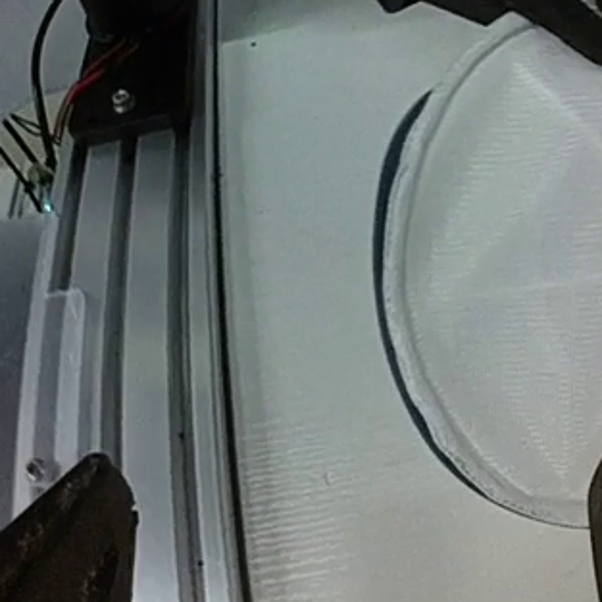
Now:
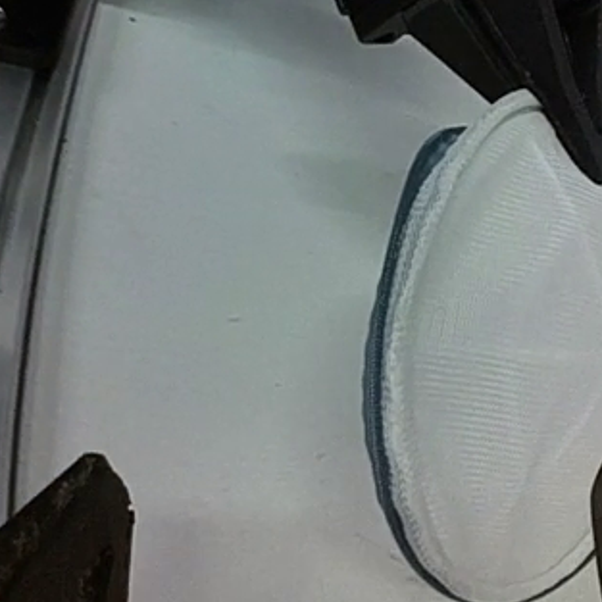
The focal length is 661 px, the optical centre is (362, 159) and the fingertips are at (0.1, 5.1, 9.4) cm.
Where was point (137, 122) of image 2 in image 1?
[281, 132]
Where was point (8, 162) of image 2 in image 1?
[171, 216]
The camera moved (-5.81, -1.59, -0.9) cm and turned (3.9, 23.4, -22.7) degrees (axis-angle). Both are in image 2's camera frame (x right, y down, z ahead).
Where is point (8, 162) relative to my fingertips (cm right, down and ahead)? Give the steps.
In image 1: (171, 216)
Lens distortion: too large to triangulate
Estimated depth ≈ 24.7 cm
Right of the camera ≈ -14.6 cm
Down from the camera ≈ 0.1 cm
Offset = (right, down, depth) - fingertips = (-14.6, 0.1, 24.7) - (0.1, 5.1, 9.4) = (-14.7, -5.0, 15.3) cm
Between the fingers? no
